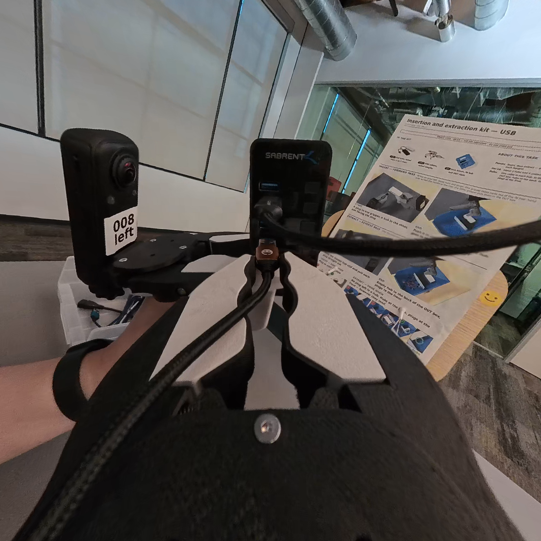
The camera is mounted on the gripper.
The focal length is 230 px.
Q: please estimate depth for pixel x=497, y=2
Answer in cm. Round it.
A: 172 cm
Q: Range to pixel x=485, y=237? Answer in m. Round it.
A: 0.06 m
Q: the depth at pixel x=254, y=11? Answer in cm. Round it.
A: 254 cm
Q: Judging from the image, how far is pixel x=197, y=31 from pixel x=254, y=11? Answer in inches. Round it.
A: 31 in
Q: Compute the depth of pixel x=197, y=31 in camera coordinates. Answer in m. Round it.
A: 2.29 m
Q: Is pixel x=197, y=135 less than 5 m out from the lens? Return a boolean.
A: True
